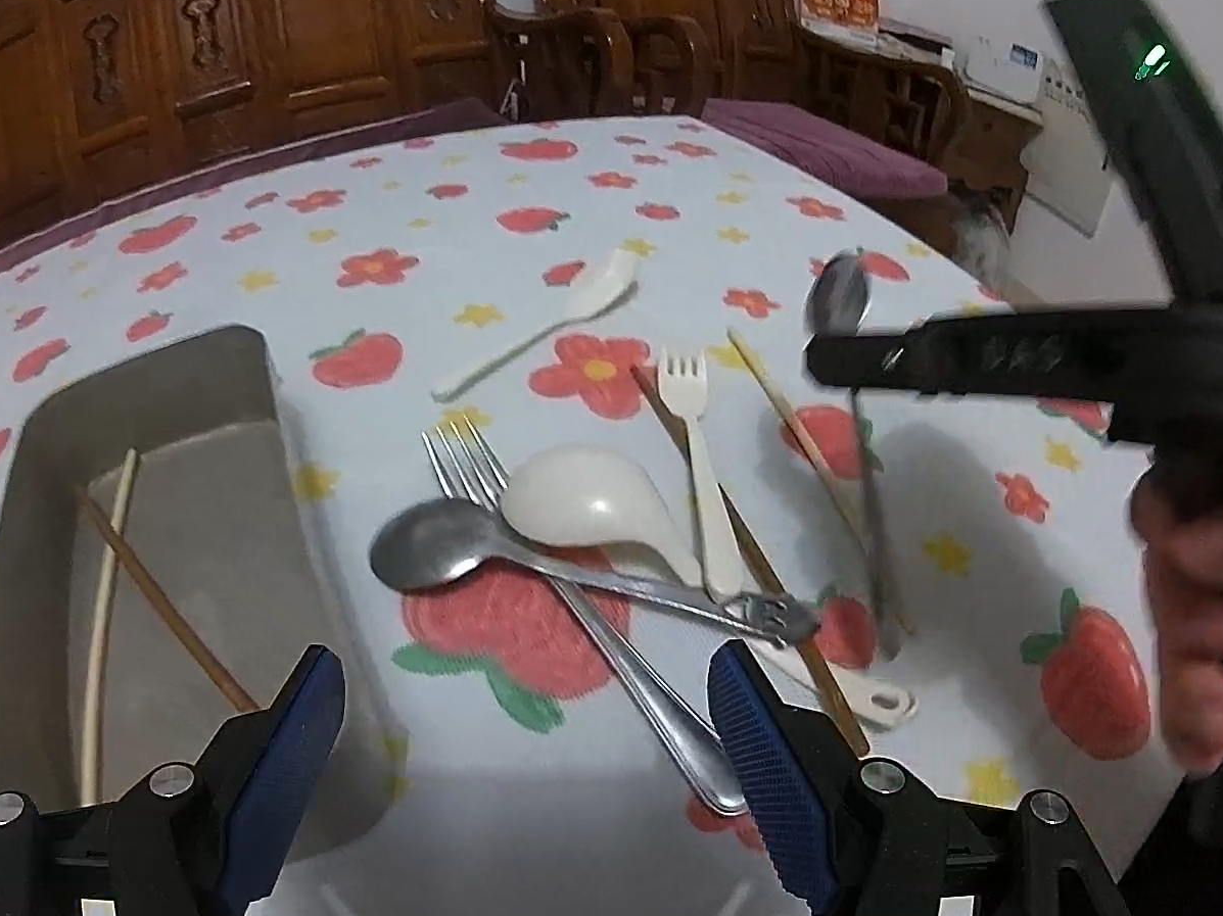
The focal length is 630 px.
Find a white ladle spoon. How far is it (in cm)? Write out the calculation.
Position in the image: (571, 494)
Edge pixels: (509, 478), (674, 523)
Apparent span = √((674 - 509)² + (523 - 478)²) = 171 px
Physical span ≈ 6.4 cm
Depth = focal length · physical span / apparent span = 630 · 6.4 / 171 = 23.6 cm
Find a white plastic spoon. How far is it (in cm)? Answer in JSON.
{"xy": [600, 287], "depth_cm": 33.9}
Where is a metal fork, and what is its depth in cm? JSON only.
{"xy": [469, 472], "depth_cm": 26.0}
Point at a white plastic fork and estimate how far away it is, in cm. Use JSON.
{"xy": [685, 384], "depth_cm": 29.7}
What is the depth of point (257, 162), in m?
0.956
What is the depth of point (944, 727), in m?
0.173
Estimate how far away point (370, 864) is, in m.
0.154
